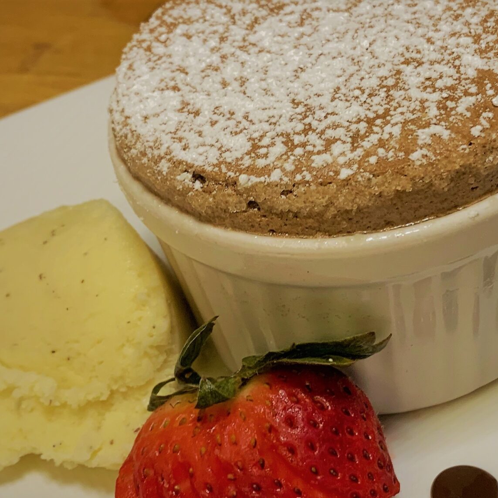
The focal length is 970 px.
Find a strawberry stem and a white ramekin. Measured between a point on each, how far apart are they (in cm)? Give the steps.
Strawberry stem: pixel (256, 364), depth ~ 18.2 cm
White ramekin: pixel (396, 279), depth ~ 17.3 cm
Gap in the image plane ~ 3.0 cm
Depth gap = 18.2 - 17.3 = 0.9 cm
Straight-line distance = sqrt(gap in the image plane**2 + depth gap**2) = sqrt(3.0**2 + 0.9**2) = 3.1 cm
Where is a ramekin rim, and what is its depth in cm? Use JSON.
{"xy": [410, 228], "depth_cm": 16.7}
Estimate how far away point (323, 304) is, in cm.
18.1
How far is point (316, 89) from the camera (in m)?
0.182
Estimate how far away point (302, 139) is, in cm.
17.2
